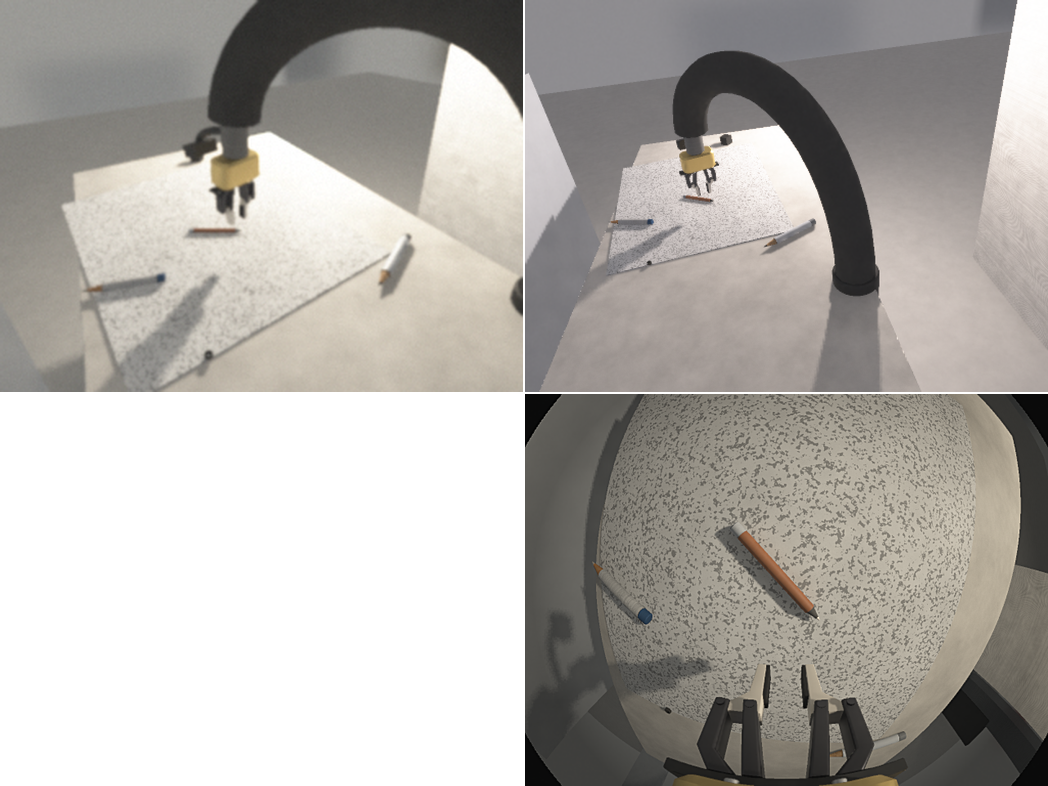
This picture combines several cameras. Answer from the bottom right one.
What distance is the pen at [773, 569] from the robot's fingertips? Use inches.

Around 2.8in, I'd say.

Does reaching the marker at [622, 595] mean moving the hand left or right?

I'd say left.

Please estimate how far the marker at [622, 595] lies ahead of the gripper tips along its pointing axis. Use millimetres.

About 42mm along the axis.

